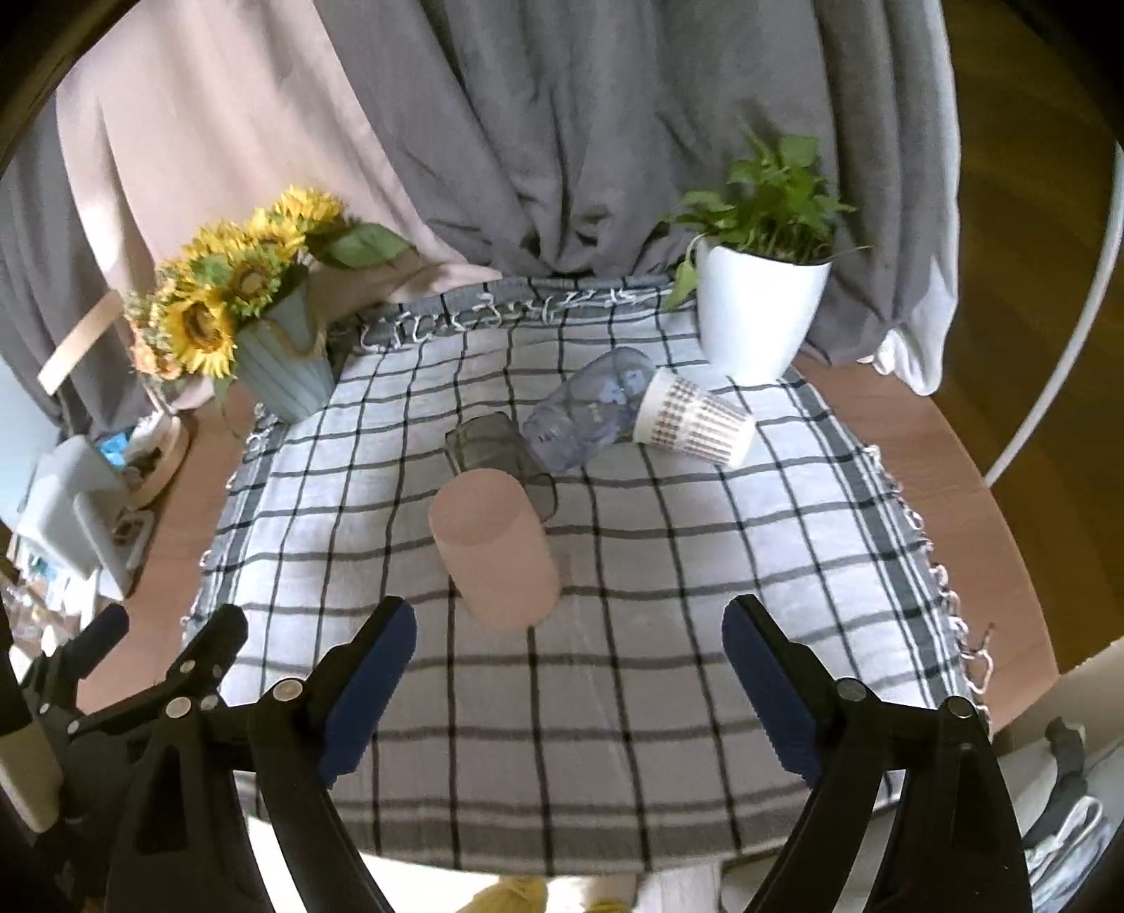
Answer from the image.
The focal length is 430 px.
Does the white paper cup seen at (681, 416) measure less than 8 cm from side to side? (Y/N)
Y
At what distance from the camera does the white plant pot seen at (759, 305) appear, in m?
0.354 m
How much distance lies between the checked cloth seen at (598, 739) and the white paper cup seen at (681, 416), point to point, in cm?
25.0 cm
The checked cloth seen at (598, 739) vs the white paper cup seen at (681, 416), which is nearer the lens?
the checked cloth
